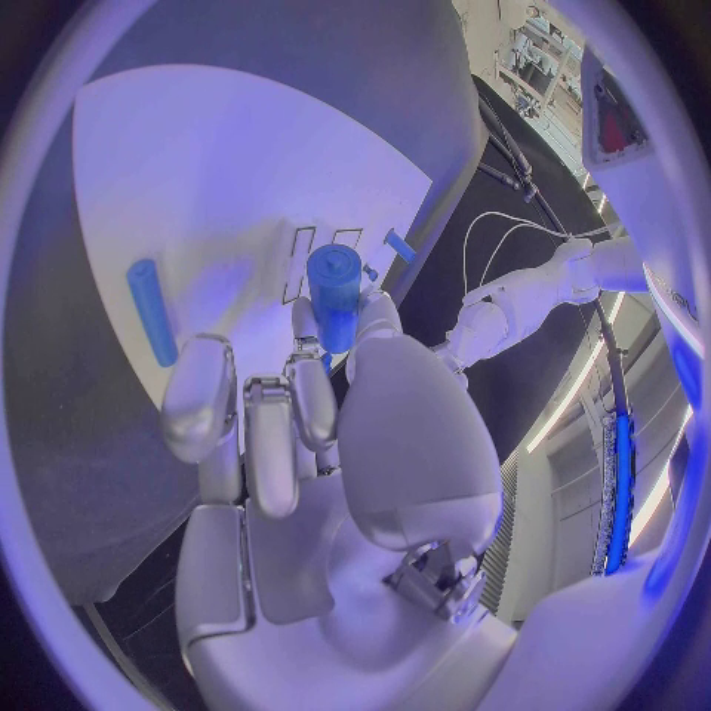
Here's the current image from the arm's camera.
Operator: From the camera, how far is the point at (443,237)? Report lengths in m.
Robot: Around 0.638 meters.
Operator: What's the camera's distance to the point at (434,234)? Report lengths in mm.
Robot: It's roughly 545 millimeters from the lens.
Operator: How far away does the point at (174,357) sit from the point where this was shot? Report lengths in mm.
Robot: Its depth is about 87 millimeters.
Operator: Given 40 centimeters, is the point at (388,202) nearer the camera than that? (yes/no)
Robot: yes
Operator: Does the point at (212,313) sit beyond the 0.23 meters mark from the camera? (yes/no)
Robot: no
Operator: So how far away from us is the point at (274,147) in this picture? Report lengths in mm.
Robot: It's 80 millimeters away.
